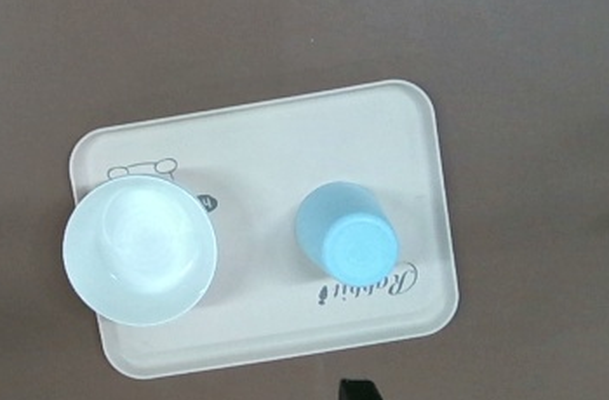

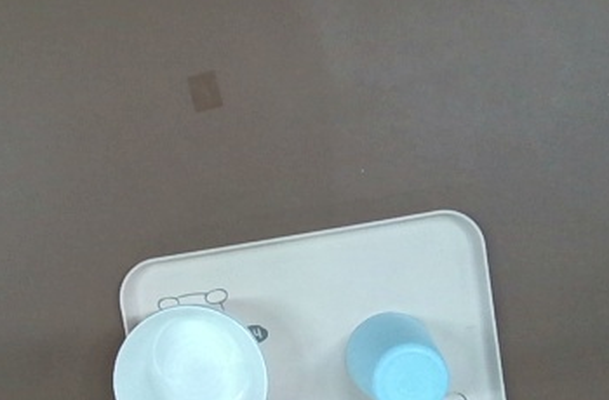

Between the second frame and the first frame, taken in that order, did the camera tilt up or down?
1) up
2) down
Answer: 2
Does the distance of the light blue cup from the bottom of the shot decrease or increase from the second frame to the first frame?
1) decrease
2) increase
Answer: 2
